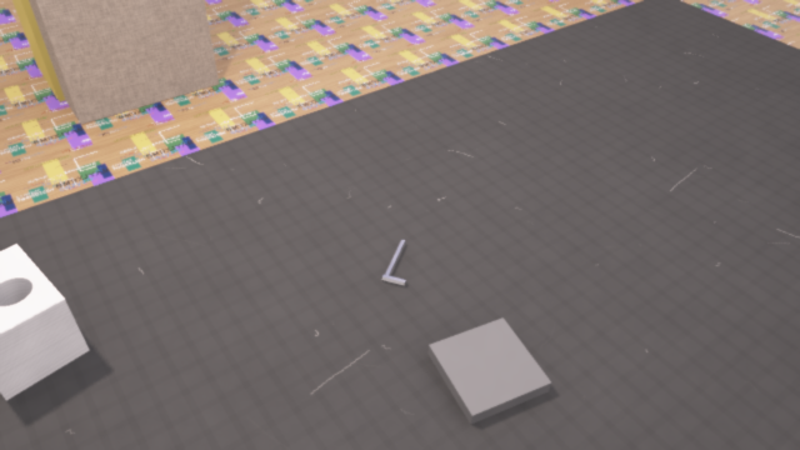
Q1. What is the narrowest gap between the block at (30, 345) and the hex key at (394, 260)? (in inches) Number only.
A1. 7.2

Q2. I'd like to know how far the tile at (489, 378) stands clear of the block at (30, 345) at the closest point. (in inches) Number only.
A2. 7.9

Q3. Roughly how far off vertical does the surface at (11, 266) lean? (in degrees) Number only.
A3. 90

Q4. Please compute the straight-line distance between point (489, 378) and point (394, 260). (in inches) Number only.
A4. 4.4

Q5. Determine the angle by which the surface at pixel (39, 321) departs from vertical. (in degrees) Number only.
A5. 1

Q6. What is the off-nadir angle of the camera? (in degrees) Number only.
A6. 48

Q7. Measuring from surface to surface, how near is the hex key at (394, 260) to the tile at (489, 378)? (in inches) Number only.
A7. 2.1

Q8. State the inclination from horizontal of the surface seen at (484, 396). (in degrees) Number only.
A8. 0

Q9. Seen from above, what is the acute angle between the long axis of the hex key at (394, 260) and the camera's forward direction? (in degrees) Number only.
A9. 17

